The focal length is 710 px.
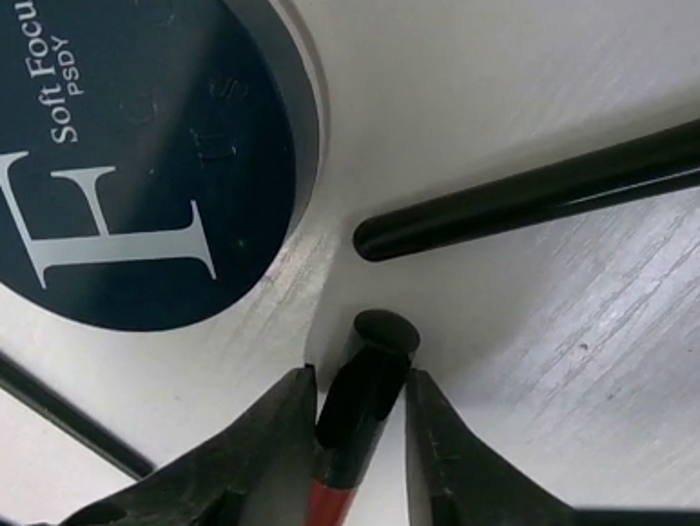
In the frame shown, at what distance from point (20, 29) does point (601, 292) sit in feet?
0.339

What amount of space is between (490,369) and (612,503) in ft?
0.145

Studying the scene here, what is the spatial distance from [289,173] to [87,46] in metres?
0.032

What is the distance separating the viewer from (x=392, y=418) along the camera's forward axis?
15.3 cm

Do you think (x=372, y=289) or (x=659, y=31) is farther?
(x=372, y=289)

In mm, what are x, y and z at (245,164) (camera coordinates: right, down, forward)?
(-15, -14, 105)

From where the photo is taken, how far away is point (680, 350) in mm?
132

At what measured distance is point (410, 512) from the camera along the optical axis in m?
0.142

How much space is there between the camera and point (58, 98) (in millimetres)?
105

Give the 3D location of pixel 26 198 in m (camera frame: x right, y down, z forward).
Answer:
(-0.050, -0.010, 0.114)

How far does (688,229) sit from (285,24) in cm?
7.7

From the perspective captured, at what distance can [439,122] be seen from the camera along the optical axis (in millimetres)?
122

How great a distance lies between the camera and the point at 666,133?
112mm

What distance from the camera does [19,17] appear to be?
0.100 meters

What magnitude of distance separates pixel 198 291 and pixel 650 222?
0.078 metres

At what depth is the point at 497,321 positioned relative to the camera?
13.7cm

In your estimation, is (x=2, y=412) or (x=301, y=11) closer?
(x=301, y=11)

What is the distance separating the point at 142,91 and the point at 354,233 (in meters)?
0.045

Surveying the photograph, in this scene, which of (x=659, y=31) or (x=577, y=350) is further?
(x=577, y=350)

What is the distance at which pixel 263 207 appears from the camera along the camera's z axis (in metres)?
0.108

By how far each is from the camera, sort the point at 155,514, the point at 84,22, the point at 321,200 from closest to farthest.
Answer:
1. the point at 155,514
2. the point at 84,22
3. the point at 321,200

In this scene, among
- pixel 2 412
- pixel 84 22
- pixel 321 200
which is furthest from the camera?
pixel 2 412

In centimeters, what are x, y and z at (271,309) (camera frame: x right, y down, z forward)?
(-1.6, 0.9, 14.5)
